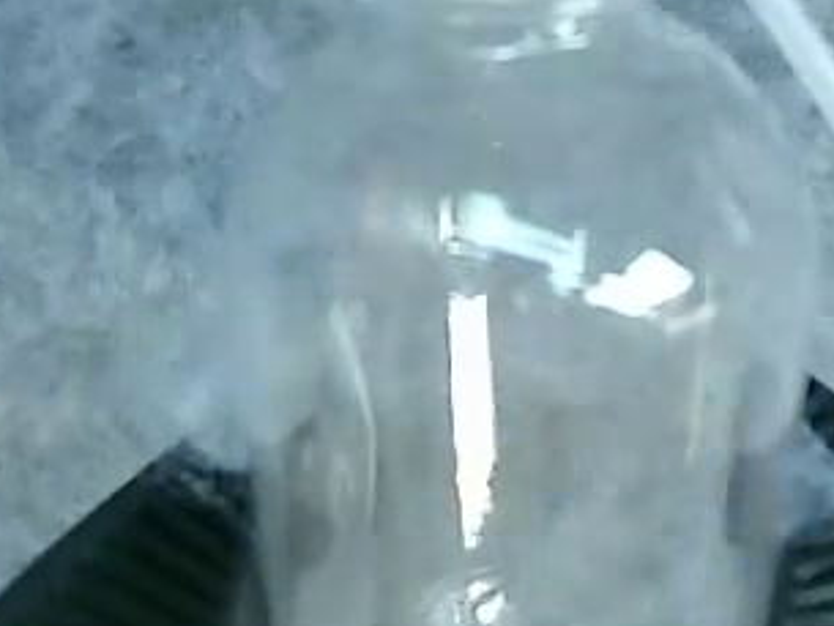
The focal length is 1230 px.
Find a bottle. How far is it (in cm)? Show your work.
Location: (523, 214)
Opposite edges: (231, 326), (808, 326)
Size in the image = 808 − 231 = 577 px
Actual size ≈ 6.1 cm
Distance = focal length × actual size / size in the image = 1230 × 6.1 / 577 = 13.0 cm
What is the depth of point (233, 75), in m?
0.121
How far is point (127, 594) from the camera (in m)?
0.113
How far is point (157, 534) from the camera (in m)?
0.122
